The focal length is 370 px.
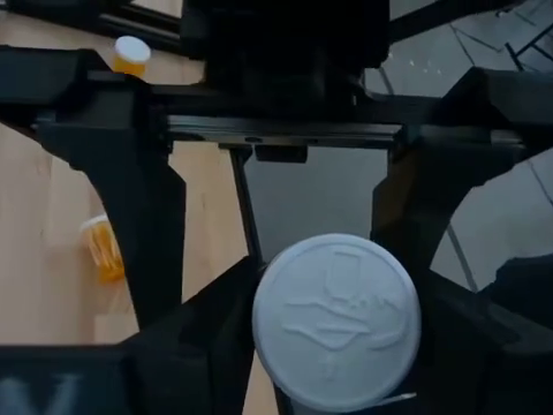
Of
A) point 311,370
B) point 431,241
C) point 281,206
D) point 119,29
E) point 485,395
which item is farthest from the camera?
point 281,206

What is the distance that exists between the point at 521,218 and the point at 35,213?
3418 mm

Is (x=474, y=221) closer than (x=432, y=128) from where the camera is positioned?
No

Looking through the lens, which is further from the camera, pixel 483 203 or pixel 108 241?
pixel 483 203

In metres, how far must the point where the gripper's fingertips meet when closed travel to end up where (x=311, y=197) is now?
1.816

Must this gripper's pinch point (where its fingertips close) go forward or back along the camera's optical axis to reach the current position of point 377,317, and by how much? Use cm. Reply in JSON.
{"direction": "back", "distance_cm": 2.2}

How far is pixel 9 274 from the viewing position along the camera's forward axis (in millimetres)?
391

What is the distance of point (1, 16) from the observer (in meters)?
0.531

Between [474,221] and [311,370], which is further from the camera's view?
[474,221]

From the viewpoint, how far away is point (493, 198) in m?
2.896

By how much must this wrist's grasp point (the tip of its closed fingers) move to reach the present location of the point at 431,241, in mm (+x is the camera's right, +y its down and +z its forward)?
(37, -9, 13)

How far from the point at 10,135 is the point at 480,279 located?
8.268 feet

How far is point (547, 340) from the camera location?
5.9cm

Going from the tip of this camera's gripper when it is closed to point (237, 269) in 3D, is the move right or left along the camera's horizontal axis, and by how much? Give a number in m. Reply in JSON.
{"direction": "left", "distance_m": 0.025}

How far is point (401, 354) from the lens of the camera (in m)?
0.086

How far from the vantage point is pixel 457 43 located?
13.891ft

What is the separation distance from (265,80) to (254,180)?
0.515 m

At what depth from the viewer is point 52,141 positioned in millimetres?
113

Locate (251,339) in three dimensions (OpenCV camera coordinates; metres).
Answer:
(-0.006, 0.033, 0.092)

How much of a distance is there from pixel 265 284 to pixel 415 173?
0.061 m

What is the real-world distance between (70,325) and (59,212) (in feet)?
0.435

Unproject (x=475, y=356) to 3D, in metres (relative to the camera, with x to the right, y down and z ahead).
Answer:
(0.034, 0.026, 0.062)

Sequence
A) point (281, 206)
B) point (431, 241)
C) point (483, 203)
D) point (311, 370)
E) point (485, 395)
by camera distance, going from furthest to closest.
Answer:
point (483, 203), point (281, 206), point (431, 241), point (311, 370), point (485, 395)

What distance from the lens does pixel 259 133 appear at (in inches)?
5.25

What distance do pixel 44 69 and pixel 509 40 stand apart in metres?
5.878

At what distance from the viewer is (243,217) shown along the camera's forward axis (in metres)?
0.565

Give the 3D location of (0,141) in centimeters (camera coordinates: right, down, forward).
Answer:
(-32.5, -7.8, 45.0)
